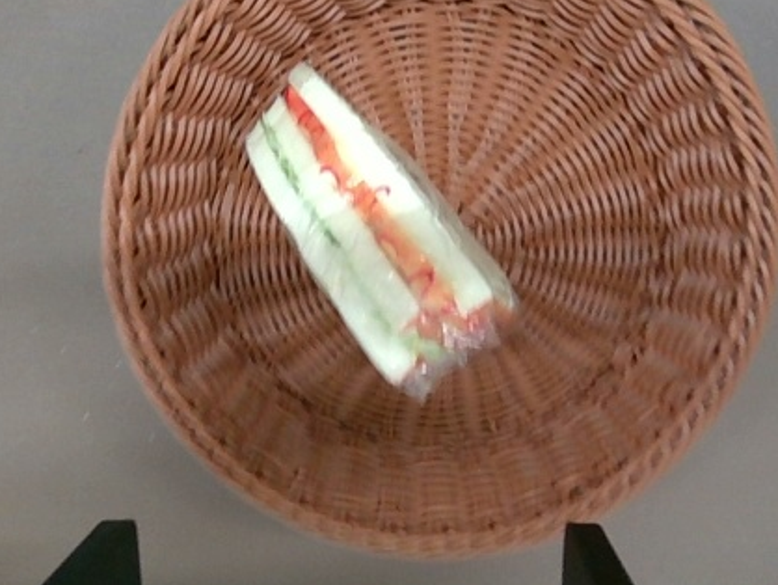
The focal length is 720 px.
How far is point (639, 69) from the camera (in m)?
0.318
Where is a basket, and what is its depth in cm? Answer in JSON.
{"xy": [564, 86], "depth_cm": 33.3}
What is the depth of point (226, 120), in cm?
33.0
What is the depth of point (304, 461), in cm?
35.6
